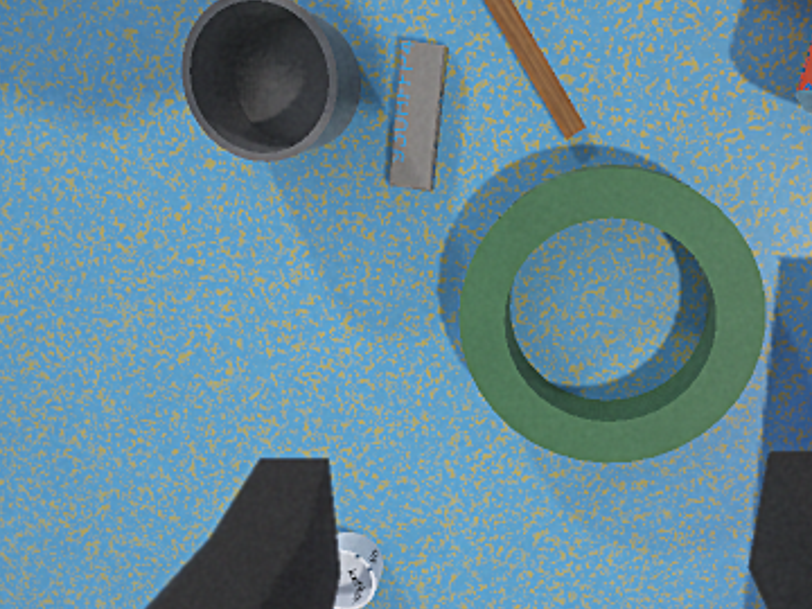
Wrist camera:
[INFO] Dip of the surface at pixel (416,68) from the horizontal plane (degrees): 0°
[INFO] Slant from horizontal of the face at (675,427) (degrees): 0°
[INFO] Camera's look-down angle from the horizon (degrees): 72°
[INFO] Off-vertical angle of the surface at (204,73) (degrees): 3°
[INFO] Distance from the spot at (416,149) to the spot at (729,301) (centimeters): 12.6 centimetres
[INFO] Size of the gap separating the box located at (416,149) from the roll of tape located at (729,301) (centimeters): 2.7 centimetres
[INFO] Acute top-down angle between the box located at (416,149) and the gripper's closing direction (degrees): 82°
